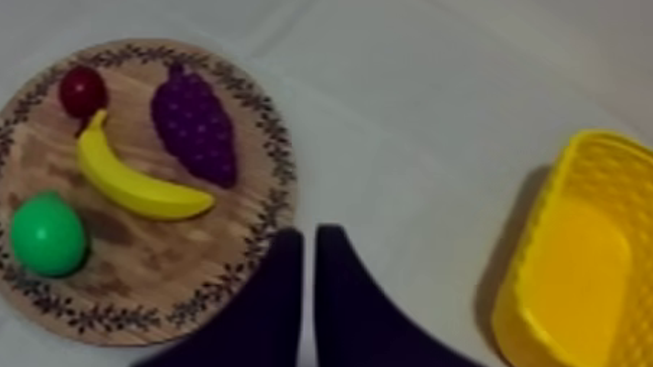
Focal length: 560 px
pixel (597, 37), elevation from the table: 0.07 m
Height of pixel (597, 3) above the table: 0.11 m
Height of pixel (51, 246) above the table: 0.05 m
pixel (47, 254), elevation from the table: 0.05 m
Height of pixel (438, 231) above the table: 0.00 m
